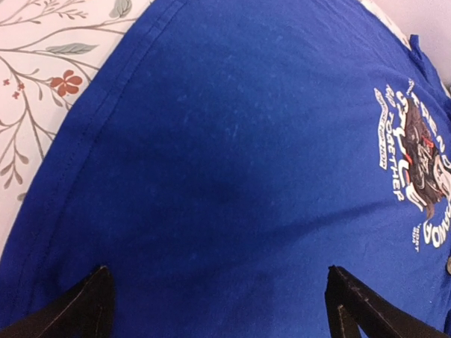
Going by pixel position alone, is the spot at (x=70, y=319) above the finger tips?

No.

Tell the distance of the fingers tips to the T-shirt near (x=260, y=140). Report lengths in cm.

8.1 cm.

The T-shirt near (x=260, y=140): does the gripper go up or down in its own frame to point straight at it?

Up.

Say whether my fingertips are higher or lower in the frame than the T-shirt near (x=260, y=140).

Lower.

